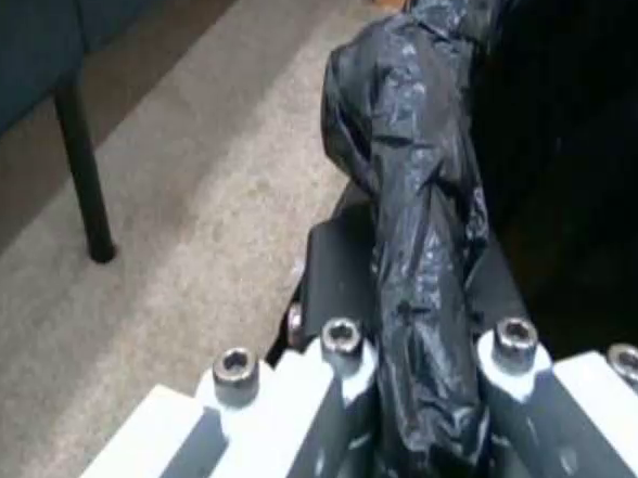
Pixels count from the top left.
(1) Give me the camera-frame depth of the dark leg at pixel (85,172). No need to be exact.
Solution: 54 cm.
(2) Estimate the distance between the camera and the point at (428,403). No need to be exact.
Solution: 8 cm.
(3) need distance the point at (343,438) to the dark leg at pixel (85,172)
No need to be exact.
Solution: 52 cm.
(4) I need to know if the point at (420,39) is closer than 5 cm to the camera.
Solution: No.
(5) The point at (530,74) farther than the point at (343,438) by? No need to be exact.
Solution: 8 cm.
